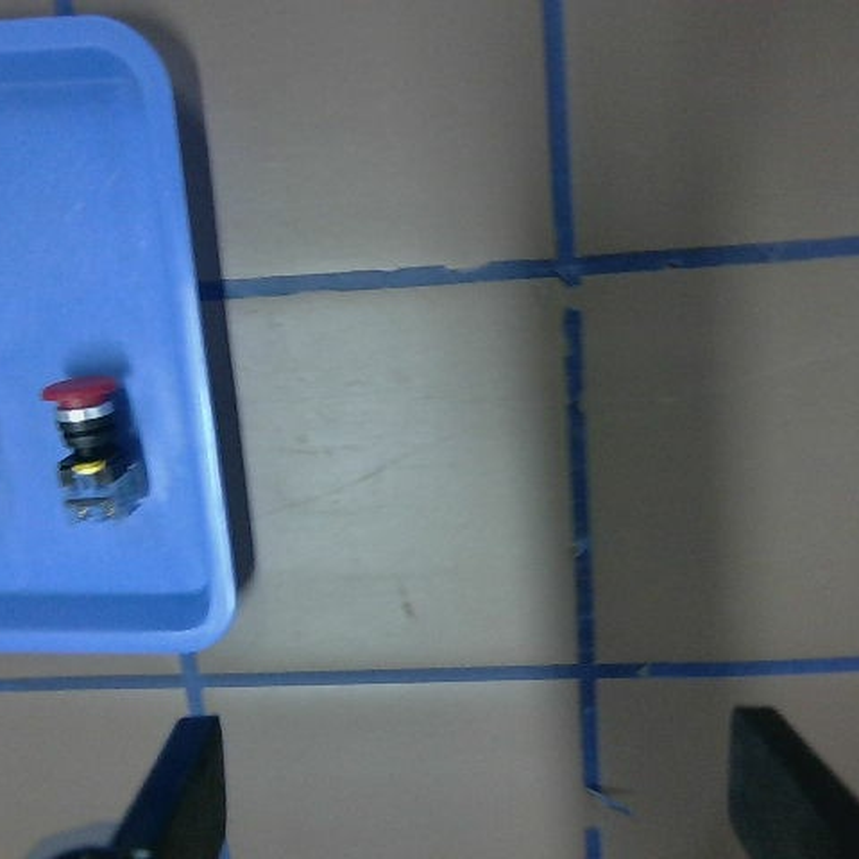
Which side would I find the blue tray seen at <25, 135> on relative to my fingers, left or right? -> left
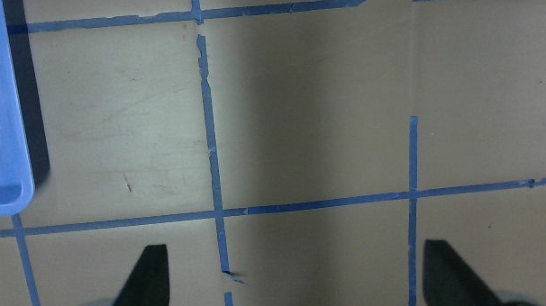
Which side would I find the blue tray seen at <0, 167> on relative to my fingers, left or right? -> left
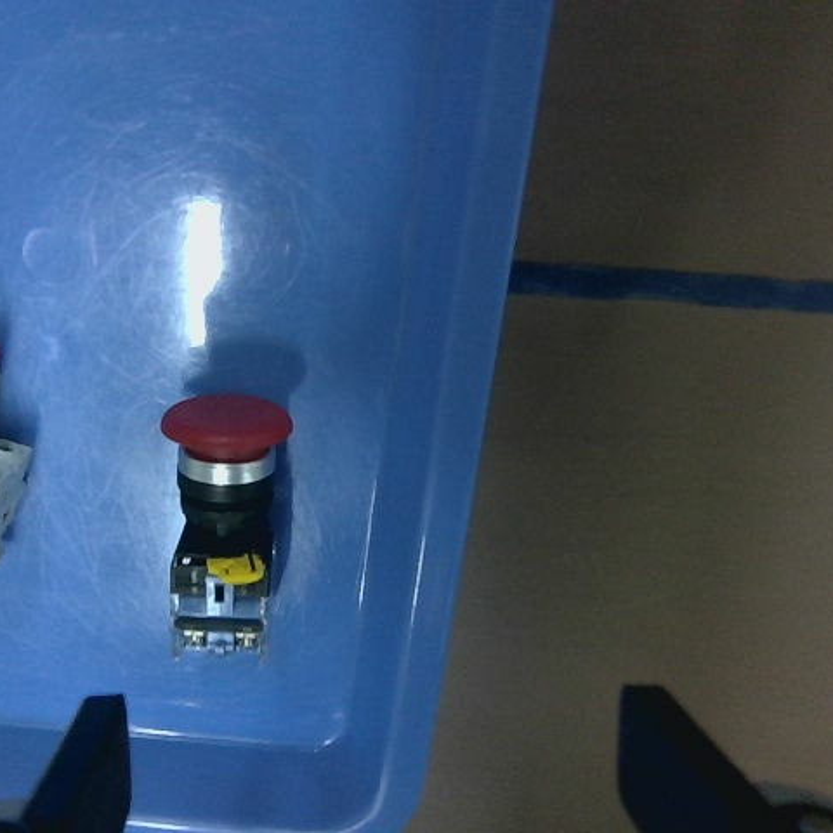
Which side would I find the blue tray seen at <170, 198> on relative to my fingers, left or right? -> left
